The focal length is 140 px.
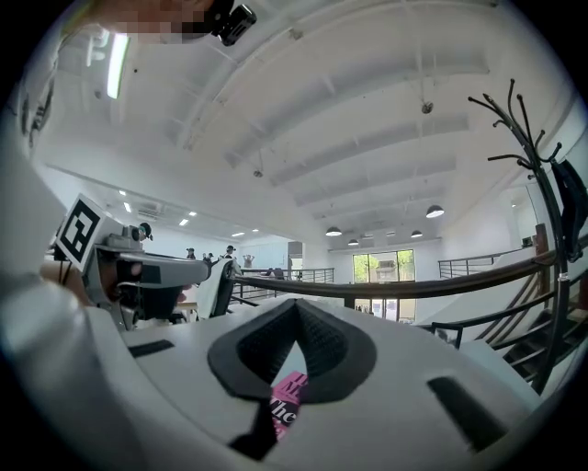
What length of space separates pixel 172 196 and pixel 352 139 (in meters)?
3.949

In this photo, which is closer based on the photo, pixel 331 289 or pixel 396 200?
pixel 331 289

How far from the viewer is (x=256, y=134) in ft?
8.108

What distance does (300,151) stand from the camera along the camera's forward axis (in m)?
3.060

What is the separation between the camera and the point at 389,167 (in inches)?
123.16

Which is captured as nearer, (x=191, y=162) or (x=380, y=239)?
(x=191, y=162)

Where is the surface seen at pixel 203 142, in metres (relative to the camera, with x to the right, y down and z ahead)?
(-2.036, -1.943, 2.408)

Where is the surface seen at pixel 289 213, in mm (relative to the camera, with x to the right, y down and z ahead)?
(-213, -592, 4968)

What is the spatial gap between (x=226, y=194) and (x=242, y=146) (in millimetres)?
1199

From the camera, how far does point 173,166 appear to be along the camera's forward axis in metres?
2.135

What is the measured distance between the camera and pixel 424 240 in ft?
14.580

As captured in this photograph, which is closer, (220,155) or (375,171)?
(220,155)

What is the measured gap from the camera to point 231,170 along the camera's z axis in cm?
327.2

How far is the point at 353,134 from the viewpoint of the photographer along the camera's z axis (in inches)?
98.25

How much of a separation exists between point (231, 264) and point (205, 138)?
9.730 ft

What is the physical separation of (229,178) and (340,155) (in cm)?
282.4

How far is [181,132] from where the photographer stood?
1.888m

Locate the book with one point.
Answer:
(287, 405)
